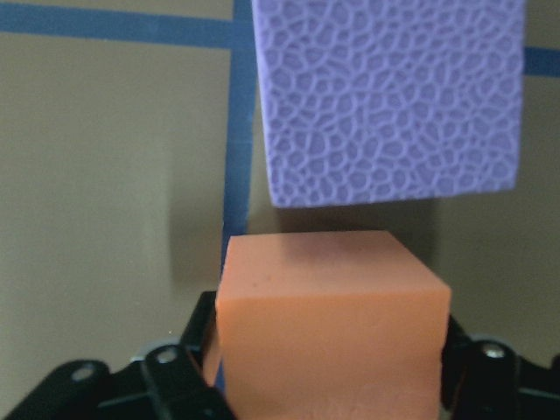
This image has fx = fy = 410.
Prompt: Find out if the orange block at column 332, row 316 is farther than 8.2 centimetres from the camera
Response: Yes

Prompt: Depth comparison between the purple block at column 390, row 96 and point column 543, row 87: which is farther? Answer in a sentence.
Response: Of the purple block at column 390, row 96 and point column 543, row 87, the more distant from the viewpoint is point column 543, row 87.

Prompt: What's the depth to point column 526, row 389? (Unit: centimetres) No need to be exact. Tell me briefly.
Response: Point column 526, row 389 sits 9 centimetres from the camera.

